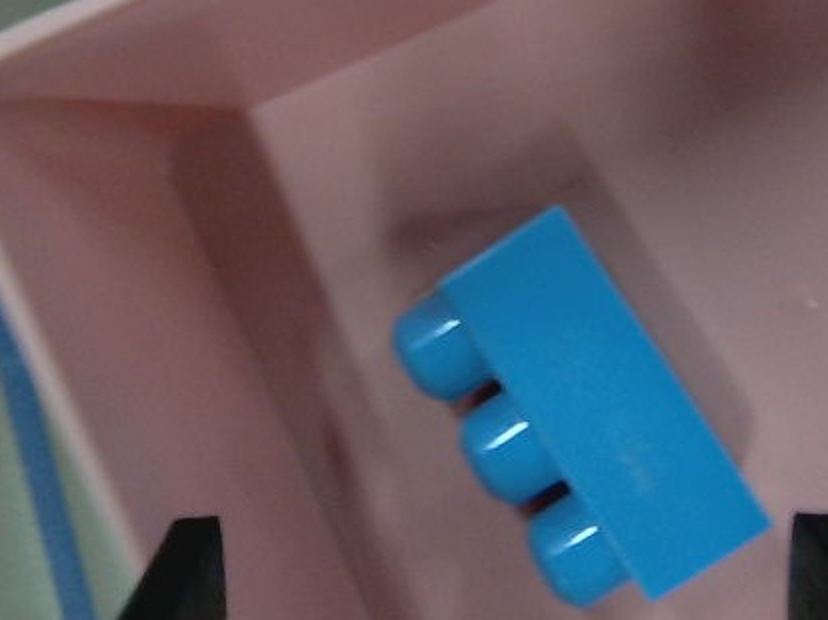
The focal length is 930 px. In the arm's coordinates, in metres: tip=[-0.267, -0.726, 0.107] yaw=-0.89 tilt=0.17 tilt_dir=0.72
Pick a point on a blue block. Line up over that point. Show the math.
Blue block: pixel (591, 413)
Spot straight below the gripper: (492, 432)
Offset right in the picture ≈ 0.025 m
Offset up in the picture ≈ 0.005 m
Picture right, in the arm's axes = (cos(yaw), sin(yaw)) = (cos(-0.89), sin(-0.89)) = (0.629, -0.777)
Picture up, in the arm's axes = (-sin(yaw), cos(yaw)) = (0.777, 0.629)
Move = offset right × picture right + offset up × picture up = 0.025 × (0.629, -0.777) + 0.005 × (0.777, 0.629) = (0.020, -0.016) m
Goal = tip + move = (-0.267, -0.726) + (0.020, -0.016) = (-0.247, -0.742) m
Distance to move = √(0.020² + (-0.016)²) = 0.026 m
Already lined up (within 0.02 m)? 0.026 ≥ 0.02, so no
